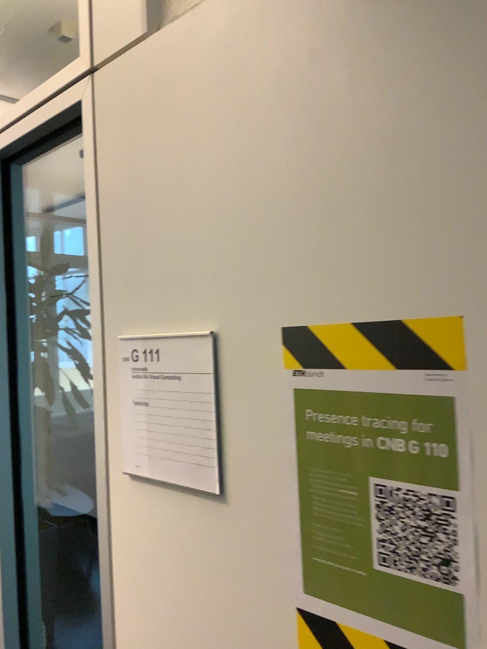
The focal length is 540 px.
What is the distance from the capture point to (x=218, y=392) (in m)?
0.71

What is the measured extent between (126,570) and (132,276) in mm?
463

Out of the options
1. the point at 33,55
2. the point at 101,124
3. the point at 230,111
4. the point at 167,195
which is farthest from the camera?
the point at 33,55

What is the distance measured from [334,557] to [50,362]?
253 centimetres

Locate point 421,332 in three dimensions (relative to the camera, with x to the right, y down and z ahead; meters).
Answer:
(0.17, 0.01, 0.52)

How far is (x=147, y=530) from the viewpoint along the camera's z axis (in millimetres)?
818

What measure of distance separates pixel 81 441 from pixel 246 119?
2446mm

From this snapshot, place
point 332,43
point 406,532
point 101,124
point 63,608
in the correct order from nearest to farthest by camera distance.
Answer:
point 406,532 < point 332,43 < point 101,124 < point 63,608

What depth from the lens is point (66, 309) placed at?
2867 millimetres

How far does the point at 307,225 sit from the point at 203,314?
0.20 meters

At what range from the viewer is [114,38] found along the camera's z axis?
33.8 inches

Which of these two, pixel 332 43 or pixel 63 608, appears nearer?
pixel 332 43

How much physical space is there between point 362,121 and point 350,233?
11cm

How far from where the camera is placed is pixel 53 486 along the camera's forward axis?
9.04 feet

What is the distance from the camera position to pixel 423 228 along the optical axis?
1.69ft

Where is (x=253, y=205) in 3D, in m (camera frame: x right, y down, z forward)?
(0.01, -0.14, 0.66)

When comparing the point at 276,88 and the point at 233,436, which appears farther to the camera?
the point at 233,436

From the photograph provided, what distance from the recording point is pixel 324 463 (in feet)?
1.96

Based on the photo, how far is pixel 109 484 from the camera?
891 mm

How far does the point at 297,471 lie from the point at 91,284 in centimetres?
50

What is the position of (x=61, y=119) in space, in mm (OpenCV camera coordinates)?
(-344, -376, 1029)

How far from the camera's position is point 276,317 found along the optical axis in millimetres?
641
